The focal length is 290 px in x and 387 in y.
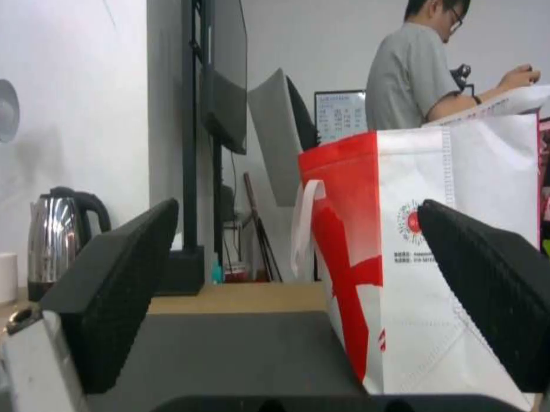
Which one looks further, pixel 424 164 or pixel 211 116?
pixel 211 116

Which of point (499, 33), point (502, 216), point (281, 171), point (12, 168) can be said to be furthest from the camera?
point (499, 33)

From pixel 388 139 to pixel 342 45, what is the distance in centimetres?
281.3

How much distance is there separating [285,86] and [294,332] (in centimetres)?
132.9

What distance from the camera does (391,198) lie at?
372 mm

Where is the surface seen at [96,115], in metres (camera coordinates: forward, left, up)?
(0.895, 0.564, 0.214)

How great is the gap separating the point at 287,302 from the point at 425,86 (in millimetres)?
706

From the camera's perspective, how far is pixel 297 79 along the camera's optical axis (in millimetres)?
2935

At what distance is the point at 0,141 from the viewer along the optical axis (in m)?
0.741

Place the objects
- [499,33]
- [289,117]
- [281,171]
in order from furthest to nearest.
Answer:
1. [499,33]
2. [281,171]
3. [289,117]

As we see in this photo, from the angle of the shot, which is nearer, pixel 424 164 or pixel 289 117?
pixel 424 164

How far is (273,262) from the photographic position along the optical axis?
2970mm

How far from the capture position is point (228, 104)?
1078 millimetres

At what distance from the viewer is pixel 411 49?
987mm

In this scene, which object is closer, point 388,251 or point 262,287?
point 388,251

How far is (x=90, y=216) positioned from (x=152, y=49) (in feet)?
1.471

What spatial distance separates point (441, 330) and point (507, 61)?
131.73 inches

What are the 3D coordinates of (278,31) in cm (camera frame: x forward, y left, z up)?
(295.9, -4.9, 136.6)

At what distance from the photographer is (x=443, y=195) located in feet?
1.185

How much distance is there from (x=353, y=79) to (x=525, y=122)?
2.736m

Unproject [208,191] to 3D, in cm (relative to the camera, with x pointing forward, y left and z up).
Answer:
(150.2, 34.5, 5.7)

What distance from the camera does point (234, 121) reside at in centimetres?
122.2

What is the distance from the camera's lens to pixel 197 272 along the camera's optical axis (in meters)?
0.819
